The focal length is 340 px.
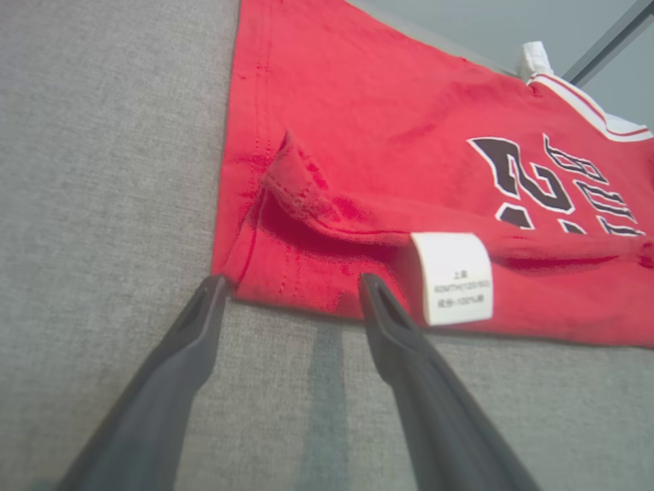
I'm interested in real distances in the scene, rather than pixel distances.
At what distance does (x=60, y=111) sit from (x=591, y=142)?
372mm

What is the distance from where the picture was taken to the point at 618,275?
0.192 meters

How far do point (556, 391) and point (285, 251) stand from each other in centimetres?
13.4

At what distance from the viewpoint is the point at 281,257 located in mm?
110

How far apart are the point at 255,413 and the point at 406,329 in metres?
0.053

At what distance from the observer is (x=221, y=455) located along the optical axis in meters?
0.092

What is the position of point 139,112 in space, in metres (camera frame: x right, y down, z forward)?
(-0.075, -0.053, 0.127)

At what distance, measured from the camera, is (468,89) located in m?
0.236

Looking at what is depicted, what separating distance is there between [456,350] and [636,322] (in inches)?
4.47

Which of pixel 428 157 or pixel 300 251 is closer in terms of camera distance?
pixel 300 251

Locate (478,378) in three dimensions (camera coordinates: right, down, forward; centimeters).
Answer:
(5.8, 5.2, 13.7)

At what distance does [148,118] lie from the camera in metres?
0.128

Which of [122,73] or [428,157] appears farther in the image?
[428,157]

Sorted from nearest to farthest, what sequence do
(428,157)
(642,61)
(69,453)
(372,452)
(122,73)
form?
(69,453)
(372,452)
(122,73)
(428,157)
(642,61)

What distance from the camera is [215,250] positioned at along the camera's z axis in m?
0.113

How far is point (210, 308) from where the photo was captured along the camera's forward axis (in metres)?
0.085

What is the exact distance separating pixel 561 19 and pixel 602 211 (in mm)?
587

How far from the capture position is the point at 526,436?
0.138 m

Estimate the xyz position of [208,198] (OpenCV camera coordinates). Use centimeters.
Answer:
(-4.4, -1.7, 12.2)

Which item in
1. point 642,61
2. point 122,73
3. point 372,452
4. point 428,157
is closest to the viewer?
point 372,452

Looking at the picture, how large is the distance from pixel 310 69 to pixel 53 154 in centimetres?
13.2

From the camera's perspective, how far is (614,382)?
0.171m

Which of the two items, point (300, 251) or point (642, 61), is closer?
point (300, 251)
